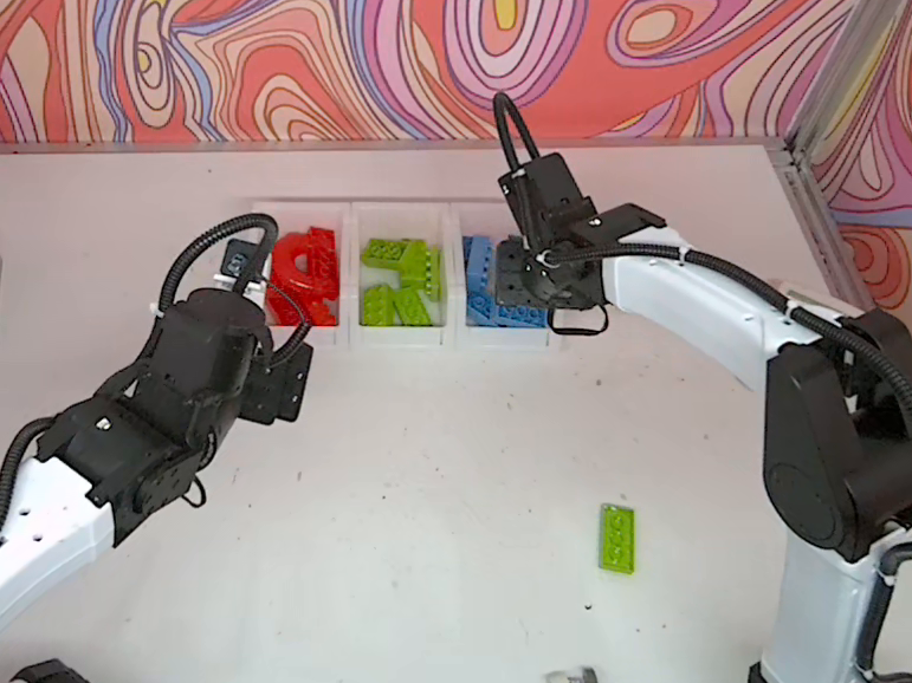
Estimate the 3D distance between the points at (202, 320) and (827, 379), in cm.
38.7
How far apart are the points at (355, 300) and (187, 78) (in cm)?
42.9
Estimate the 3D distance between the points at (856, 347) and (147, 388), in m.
0.464
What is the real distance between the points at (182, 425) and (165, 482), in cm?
4.2
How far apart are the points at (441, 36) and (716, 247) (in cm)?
45.5
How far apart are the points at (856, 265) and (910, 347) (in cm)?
72.4
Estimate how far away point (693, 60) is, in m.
1.184
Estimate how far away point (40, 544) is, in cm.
48.7
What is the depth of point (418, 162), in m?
1.266
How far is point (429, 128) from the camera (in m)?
1.273
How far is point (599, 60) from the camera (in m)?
1.189
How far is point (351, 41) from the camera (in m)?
1.160
